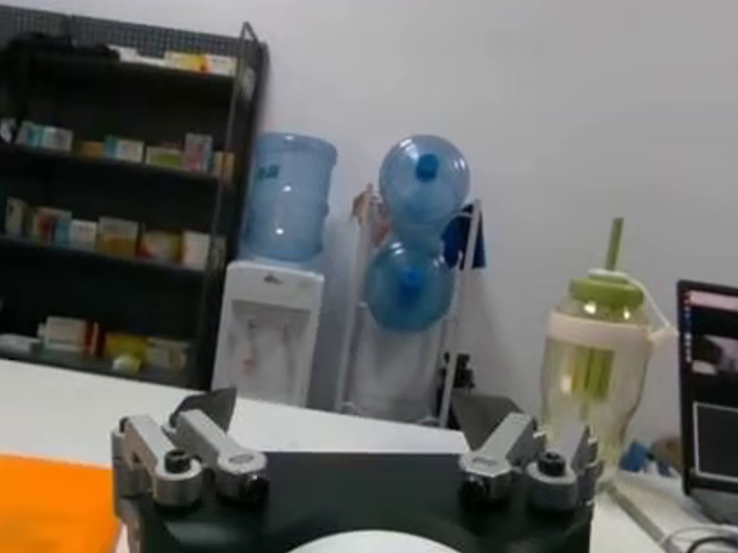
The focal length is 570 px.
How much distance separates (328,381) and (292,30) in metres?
1.27

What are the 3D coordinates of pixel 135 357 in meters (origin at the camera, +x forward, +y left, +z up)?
(1.892, 0.802, -0.277)

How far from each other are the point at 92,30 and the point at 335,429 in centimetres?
192.8

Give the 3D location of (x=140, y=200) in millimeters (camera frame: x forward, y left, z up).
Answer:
(2029, 842, 279)

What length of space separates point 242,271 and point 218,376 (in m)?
0.34

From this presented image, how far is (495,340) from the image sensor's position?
2101 mm

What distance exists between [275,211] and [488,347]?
3.018 feet

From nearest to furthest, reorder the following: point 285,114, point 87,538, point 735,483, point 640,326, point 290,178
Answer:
point 87,538 → point 640,326 → point 735,483 → point 290,178 → point 285,114

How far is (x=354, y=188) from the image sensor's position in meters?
2.06

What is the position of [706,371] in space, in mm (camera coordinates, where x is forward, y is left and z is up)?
(687, -383, -108)

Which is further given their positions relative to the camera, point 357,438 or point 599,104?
point 599,104

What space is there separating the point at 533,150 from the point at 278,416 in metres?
1.64

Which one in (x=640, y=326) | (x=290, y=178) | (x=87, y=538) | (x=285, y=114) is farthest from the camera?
(x=285, y=114)

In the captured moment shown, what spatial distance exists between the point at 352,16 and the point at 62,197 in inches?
49.08

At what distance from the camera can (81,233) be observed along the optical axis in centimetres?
193.0

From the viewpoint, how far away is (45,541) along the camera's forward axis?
0.37m

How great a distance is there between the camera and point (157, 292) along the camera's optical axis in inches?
80.20

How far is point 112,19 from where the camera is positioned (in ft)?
6.49

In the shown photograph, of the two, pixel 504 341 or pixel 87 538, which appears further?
pixel 504 341

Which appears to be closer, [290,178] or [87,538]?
[87,538]

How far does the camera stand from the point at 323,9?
6.602ft

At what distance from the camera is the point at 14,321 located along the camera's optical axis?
201.6 centimetres

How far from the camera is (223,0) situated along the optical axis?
199.7cm
